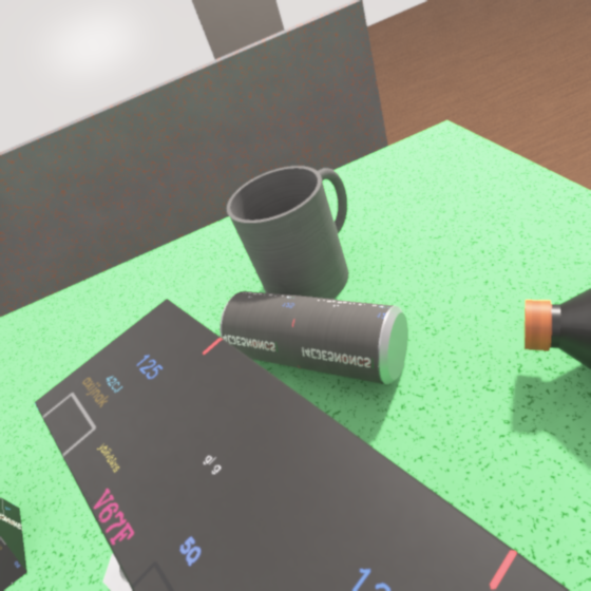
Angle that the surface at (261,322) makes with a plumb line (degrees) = 59
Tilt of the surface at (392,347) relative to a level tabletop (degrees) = 89
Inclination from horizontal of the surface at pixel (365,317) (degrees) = 1
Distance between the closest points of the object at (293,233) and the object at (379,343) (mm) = 14
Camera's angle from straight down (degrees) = 50
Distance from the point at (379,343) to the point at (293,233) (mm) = 110
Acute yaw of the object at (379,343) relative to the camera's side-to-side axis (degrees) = 25
